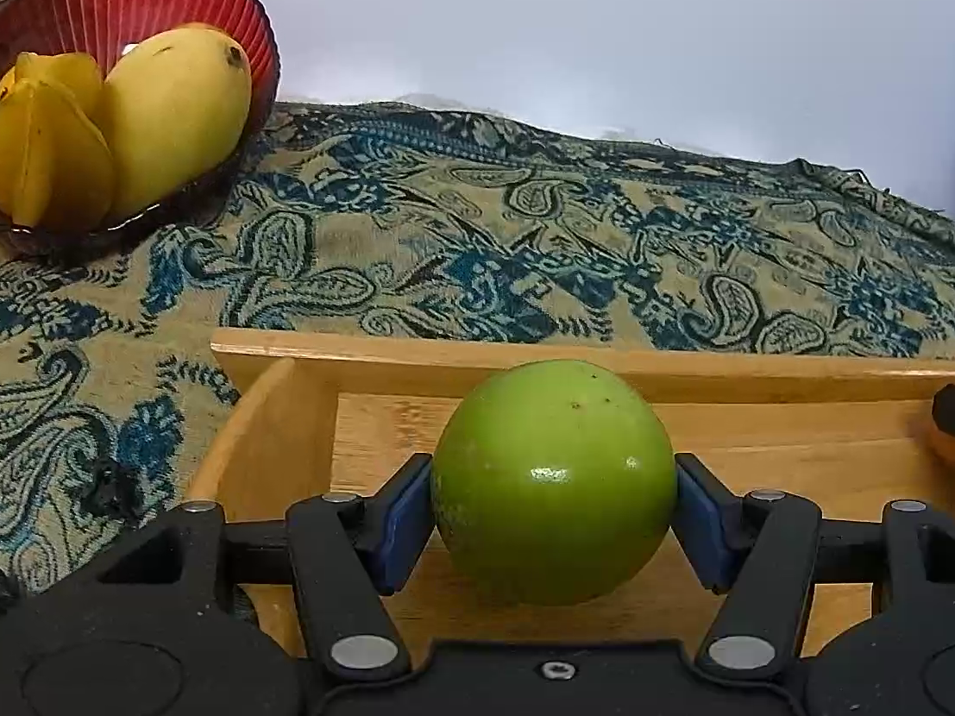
### Toward the red bowl at [107, 9]: must the wooden tray at [332, 411] shift left or right in the frame?
left

### Would the round green fruit at [552, 473] be narrow enough to fit between fingers spread 30 mm apart? (yes/no)
no

### Which vertical direction in the frame gets the red bowl at [107, 9] over to the round green fruit at [552, 473]?
down

### to bring the round green fruit at [552, 473] to the wooden tray at [332, 411], closer to camera or farther from camera?
farther

### Left or right: which way does the round green fruit at [552, 473] travel to reach the red bowl at [107, 9] in this shot?
left

### which direction in depth does the round green fruit at [552, 473] travel to get to the red bowl at [107, 9]: farther from the camera or closer to it?
farther

